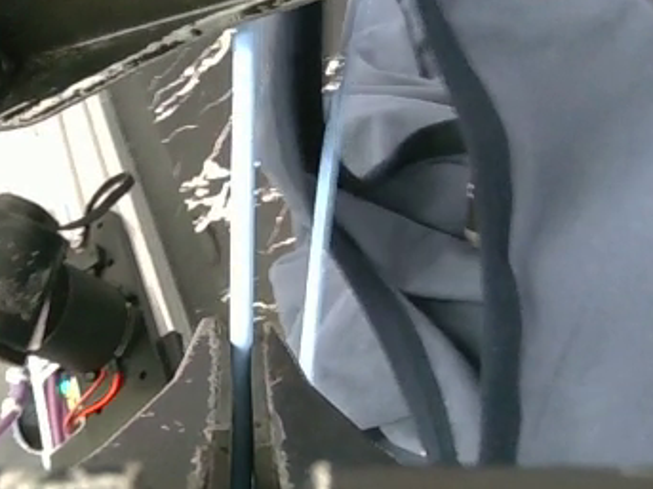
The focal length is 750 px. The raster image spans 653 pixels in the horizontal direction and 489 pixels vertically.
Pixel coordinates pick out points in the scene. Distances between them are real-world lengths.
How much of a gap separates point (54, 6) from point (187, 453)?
0.081 meters

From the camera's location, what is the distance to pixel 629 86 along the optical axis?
0.260m

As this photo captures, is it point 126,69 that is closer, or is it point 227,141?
point 126,69

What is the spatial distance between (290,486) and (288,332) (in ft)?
1.041

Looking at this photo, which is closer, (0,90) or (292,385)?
(292,385)

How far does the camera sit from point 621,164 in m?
0.256

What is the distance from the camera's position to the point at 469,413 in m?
0.291

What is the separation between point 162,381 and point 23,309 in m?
0.100

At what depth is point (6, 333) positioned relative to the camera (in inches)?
15.04

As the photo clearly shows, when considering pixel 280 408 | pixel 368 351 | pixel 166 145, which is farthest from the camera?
pixel 166 145

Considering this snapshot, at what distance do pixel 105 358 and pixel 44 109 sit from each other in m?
0.356

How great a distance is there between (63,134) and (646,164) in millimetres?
521

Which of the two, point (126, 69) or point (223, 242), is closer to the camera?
point (126, 69)

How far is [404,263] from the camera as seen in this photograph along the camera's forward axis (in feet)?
1.068

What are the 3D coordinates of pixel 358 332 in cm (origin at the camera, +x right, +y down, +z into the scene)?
(1.4, 4.0, 34.0)

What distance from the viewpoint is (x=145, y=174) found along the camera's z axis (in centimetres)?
56.1

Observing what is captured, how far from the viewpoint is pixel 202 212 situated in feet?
1.657

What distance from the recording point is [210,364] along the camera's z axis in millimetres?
115

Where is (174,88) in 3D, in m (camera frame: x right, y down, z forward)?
(-0.121, -0.123, 0.581)

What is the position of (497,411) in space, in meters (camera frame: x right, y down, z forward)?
(0.059, 0.058, 0.267)

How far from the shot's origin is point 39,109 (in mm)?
135

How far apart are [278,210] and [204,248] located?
0.062 metres

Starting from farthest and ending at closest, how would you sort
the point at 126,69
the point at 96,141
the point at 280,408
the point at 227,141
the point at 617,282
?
the point at 96,141
the point at 227,141
the point at 617,282
the point at 126,69
the point at 280,408
